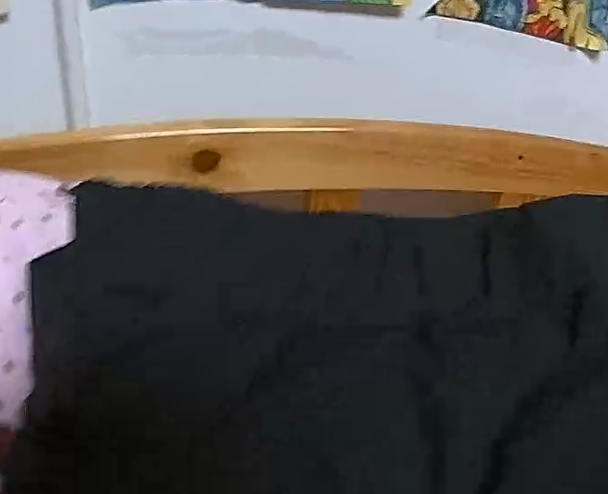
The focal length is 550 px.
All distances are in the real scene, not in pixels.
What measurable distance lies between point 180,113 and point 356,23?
0.168m

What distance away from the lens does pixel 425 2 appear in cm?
44.6

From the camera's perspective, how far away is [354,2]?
1.412 feet

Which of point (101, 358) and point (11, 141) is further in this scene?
point (11, 141)

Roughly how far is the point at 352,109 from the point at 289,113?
5.8 cm

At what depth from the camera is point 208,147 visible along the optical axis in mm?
393

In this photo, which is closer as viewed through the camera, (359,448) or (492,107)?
(359,448)

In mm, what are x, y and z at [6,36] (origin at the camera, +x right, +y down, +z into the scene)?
(-215, -174, 361)

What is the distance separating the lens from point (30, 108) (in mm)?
397

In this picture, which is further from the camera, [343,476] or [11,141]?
[11,141]

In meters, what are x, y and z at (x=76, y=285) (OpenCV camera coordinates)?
(-0.071, 0.011, 0.161)

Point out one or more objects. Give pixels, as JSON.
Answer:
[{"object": "large black garment", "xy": [384, 394]}]

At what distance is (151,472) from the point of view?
0.389 ft

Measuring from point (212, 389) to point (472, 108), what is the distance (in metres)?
0.453

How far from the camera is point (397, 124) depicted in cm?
44.0

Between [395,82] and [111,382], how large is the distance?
1.350 ft

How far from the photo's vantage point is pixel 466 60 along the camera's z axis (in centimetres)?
48.5

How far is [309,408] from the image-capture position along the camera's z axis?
0.462 ft
